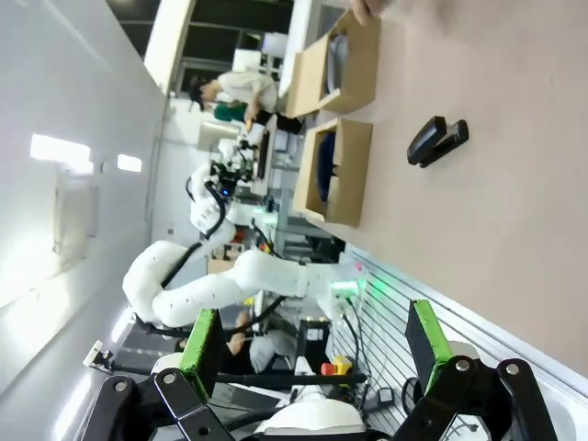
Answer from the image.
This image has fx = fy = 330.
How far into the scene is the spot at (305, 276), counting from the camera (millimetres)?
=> 1019 millimetres.
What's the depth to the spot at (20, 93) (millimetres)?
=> 1596 millimetres.
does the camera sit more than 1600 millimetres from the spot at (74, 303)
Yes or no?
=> Yes.
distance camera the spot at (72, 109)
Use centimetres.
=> 236.9 centimetres.
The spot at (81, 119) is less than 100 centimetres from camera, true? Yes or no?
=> No.
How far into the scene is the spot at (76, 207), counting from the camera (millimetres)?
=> 2767 millimetres.
